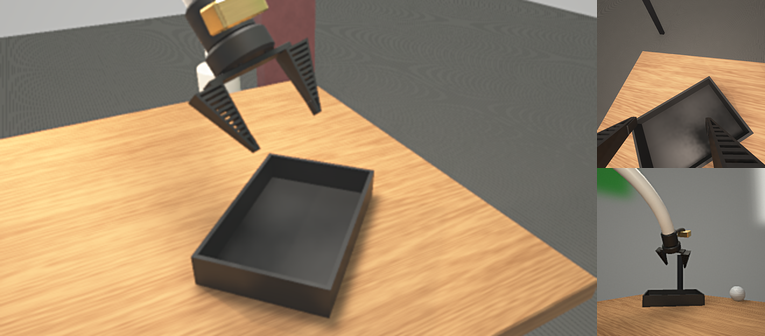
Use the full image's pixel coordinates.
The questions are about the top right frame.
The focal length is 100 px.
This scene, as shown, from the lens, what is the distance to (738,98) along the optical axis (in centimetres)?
24.0

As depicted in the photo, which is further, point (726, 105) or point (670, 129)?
point (670, 129)

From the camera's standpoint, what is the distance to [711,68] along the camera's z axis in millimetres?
297

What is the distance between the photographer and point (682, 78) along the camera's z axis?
1.017ft

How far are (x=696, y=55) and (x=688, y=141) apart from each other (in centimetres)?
132.4

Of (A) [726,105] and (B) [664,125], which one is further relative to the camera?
(B) [664,125]

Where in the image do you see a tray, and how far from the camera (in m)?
[685, 128], 0.243 m

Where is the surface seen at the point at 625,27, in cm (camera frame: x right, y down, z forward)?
(-115.7, -118.5, 220.9)

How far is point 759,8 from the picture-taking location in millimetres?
1494

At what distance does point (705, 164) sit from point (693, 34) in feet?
5.726

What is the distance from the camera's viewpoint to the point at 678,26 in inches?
71.24

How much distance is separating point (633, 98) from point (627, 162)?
16.4 centimetres

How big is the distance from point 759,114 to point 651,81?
0.319m

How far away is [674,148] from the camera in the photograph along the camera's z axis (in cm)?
23.2

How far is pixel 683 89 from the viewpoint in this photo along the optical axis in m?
0.294

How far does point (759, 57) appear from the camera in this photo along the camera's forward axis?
3.766 feet

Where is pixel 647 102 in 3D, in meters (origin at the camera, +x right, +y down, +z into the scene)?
(-0.100, 0.055, 0.307)

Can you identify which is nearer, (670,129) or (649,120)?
(670,129)
